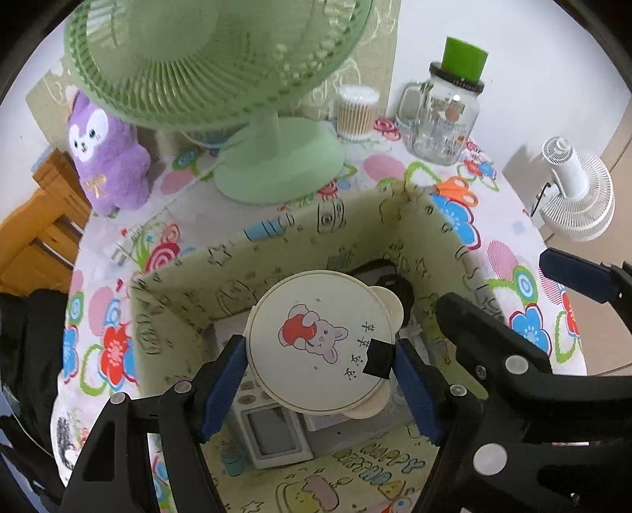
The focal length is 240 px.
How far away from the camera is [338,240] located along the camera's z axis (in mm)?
153

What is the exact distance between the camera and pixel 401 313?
0.121 metres

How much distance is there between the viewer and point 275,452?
0.136 metres

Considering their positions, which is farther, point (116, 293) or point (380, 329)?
point (116, 293)

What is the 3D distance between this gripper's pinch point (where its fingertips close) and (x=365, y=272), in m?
0.098

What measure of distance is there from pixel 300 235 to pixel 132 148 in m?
0.290

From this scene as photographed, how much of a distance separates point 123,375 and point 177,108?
10.02 inches

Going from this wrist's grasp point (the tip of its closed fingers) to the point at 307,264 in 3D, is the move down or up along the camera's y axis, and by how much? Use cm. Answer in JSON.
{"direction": "up", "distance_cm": 4.2}

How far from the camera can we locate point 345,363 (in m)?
0.109

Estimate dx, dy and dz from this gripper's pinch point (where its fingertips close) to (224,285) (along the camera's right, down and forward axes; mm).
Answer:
(-59, -28, 13)

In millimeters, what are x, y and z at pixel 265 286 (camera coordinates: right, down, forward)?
(-36, 7, 164)

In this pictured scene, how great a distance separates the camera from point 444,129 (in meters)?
0.236

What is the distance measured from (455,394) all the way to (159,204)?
36.4 cm

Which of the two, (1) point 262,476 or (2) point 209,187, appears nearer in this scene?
(1) point 262,476

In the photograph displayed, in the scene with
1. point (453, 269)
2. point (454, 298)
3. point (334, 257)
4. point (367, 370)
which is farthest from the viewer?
point (334, 257)

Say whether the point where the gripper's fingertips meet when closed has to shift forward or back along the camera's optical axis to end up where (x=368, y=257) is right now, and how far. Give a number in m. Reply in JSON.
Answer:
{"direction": "forward", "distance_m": 0.060}

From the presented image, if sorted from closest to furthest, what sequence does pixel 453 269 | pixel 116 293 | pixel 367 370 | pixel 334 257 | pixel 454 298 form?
1. pixel 454 298
2. pixel 367 370
3. pixel 453 269
4. pixel 334 257
5. pixel 116 293

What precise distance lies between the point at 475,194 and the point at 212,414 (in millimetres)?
361

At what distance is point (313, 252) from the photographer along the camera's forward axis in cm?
15.3

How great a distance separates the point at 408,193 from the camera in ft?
0.458

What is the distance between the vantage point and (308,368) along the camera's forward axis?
0.355 feet

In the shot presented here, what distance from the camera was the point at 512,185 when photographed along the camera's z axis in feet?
1.912

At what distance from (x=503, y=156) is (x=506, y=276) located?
509 mm

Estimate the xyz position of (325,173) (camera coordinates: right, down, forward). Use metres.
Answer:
(0.008, -0.121, 0.270)

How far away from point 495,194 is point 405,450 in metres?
0.350

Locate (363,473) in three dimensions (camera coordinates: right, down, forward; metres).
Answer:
(0.024, 0.105, 0.095)

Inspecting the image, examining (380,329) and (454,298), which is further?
(380,329)
